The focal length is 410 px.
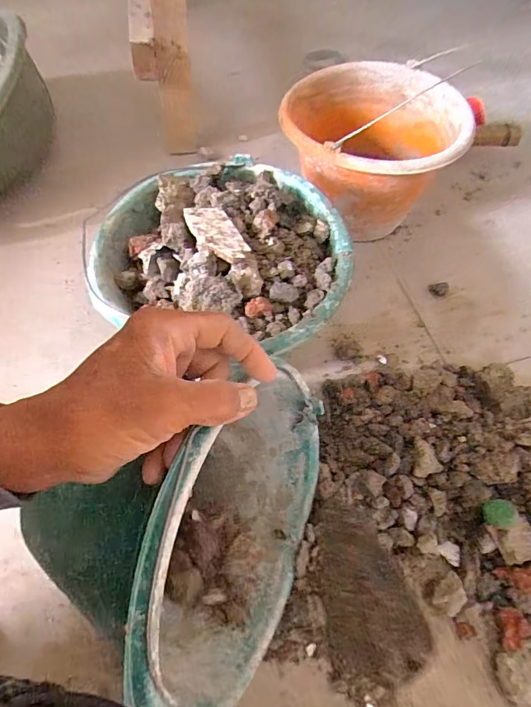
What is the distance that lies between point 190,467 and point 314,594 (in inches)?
11.10

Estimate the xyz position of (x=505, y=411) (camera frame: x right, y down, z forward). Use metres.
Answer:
(0.283, 0.069, 0.481)

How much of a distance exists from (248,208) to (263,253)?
72 mm

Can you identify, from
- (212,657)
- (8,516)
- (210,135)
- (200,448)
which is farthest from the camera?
(210,135)

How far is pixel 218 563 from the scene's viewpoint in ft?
1.31

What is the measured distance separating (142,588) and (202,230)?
29.2cm

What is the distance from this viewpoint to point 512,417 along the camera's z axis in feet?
1.57

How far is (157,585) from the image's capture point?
0.21 metres

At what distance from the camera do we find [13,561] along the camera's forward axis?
1.450ft

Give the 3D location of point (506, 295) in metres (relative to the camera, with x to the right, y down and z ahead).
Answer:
(0.357, -0.085, 0.605)

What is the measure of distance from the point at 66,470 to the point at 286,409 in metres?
0.23

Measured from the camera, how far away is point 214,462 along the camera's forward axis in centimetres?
45.9

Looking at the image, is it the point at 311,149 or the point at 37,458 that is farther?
the point at 311,149

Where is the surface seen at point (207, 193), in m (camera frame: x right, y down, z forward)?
(-0.066, -0.182, 0.465)

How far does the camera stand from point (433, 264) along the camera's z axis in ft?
2.06

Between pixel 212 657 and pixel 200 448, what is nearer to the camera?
pixel 200 448

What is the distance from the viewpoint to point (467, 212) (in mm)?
688

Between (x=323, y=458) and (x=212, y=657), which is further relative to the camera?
(x=323, y=458)

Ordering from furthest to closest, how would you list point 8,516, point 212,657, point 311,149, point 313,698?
1. point 311,149
2. point 8,516
3. point 313,698
4. point 212,657

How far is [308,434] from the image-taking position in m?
0.42

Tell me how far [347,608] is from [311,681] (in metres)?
0.07

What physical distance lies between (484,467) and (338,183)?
39.8 cm

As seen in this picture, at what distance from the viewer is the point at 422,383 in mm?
523
